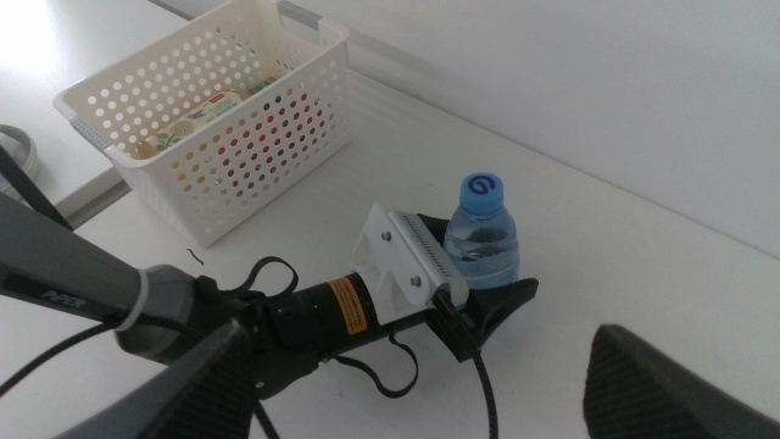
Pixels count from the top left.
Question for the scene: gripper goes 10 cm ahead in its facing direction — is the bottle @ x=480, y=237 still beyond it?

yes

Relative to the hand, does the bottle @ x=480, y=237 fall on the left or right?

right

